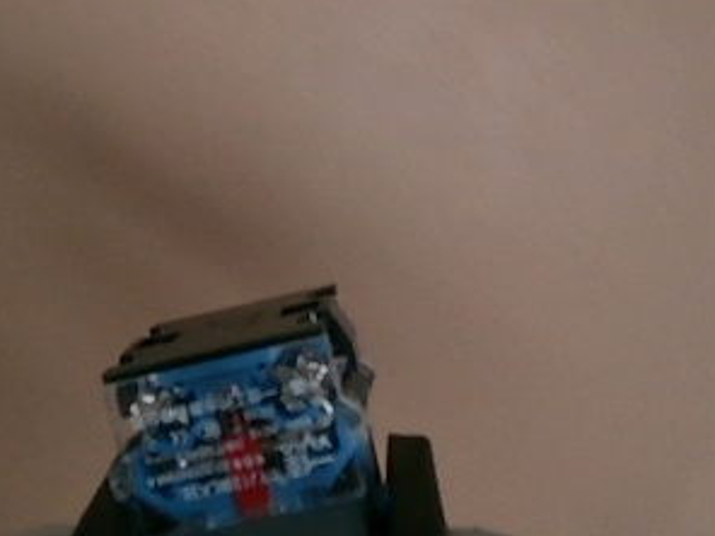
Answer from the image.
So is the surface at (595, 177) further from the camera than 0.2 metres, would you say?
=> yes
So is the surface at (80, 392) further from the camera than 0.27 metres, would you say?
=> yes
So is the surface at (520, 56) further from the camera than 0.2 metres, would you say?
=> yes
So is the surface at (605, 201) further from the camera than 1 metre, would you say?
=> no
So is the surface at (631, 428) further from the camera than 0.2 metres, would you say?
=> yes
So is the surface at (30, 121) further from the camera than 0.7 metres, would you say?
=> no
